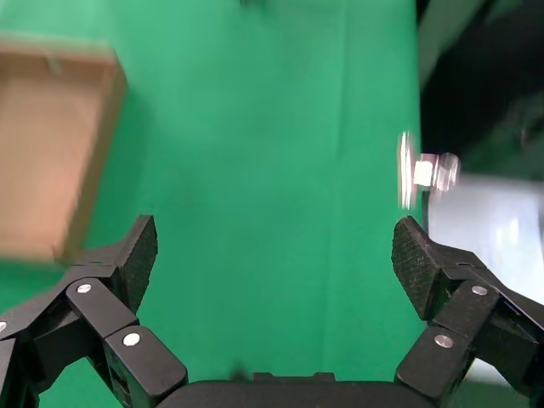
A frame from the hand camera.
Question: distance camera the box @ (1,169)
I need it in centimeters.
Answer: 40 centimeters

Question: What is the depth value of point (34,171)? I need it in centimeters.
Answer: 40 centimeters

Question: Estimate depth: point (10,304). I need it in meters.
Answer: 0.36 meters

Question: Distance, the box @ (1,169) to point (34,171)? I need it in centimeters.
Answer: 4 centimeters

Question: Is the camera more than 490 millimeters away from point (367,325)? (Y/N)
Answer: N

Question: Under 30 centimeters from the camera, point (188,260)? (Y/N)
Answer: N

